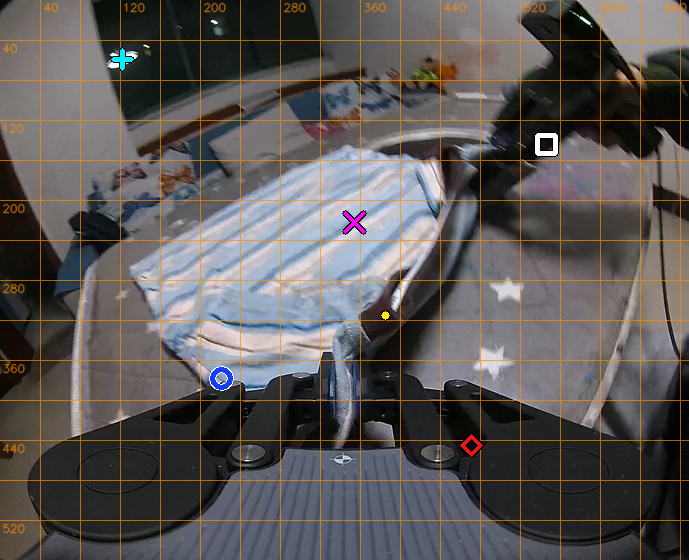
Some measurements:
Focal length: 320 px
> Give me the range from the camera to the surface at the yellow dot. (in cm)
roughly 14.6 cm
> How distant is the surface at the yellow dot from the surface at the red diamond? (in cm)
roughly 8.3 cm
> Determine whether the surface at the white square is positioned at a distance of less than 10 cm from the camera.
nope
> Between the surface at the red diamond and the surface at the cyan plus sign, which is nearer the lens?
the surface at the red diamond
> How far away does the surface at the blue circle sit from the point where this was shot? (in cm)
roughly 19.4 cm
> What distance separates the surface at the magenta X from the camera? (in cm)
roughly 31.2 cm
